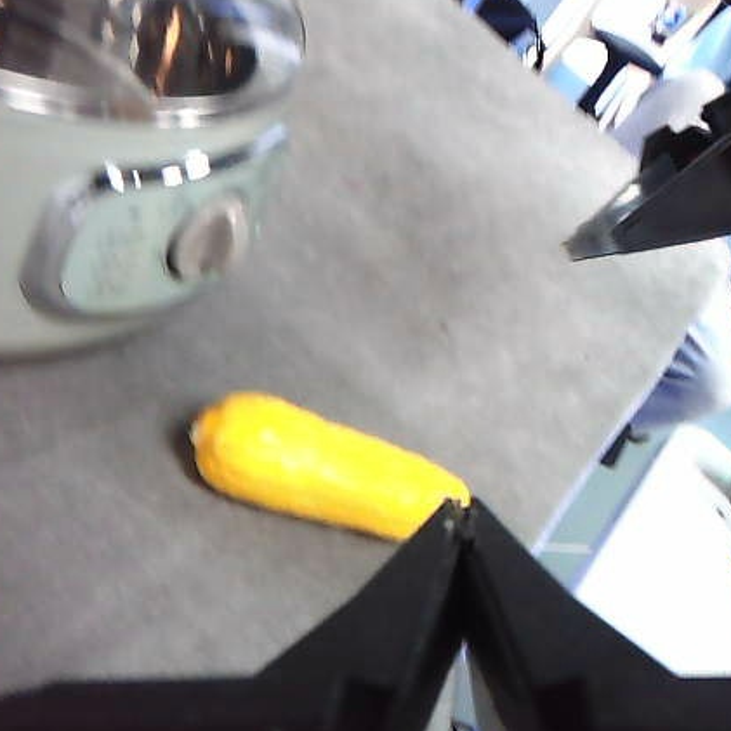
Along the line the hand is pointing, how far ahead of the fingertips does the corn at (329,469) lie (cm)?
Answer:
18.7 cm
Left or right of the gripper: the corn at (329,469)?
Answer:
left
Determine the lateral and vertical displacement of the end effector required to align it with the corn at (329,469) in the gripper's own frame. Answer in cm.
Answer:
left by 5.6 cm and down by 8.5 cm
